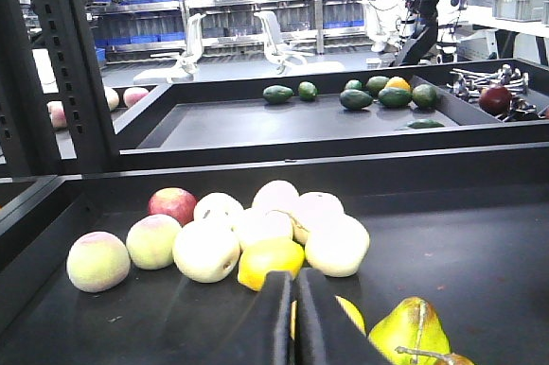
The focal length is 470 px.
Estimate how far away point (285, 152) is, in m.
0.921
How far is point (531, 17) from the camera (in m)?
2.612
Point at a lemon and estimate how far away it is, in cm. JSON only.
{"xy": [278, 253], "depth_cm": 58.3}
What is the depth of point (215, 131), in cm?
126.5
